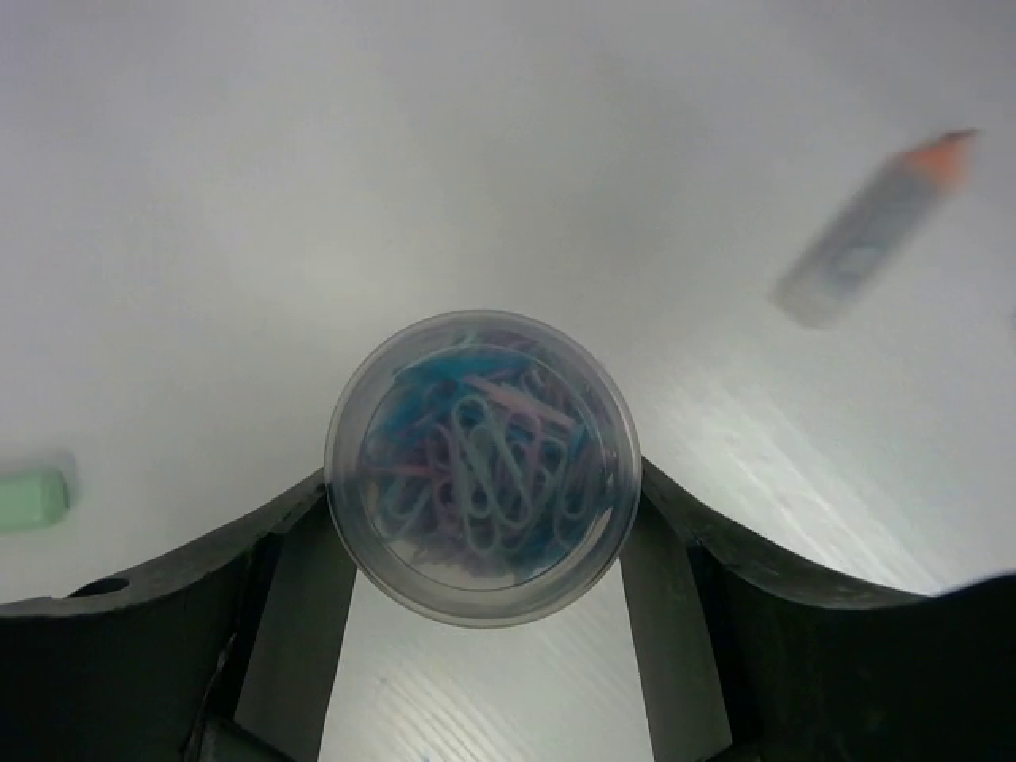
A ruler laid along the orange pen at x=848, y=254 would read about 10.7 centimeters.
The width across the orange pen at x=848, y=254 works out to 2.6 centimeters.
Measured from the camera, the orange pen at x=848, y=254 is 25.2 centimeters away.
